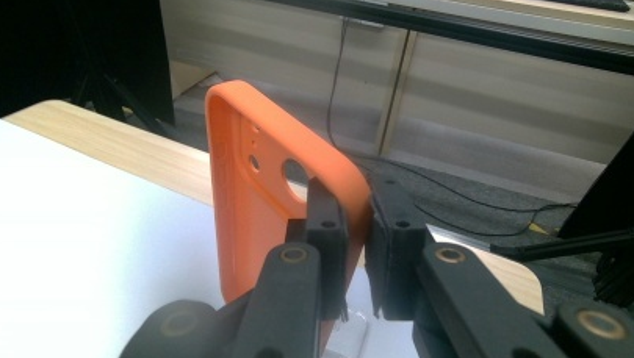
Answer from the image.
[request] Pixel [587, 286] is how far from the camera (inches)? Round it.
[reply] 48 inches.
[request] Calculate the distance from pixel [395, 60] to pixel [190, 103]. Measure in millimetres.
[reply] 1149 millimetres.
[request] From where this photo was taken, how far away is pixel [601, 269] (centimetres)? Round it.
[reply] 118 centimetres.
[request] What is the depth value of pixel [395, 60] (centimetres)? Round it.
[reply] 131 centimetres.
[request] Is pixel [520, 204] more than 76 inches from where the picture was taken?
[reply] No.
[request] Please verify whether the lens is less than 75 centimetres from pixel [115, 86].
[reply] No.
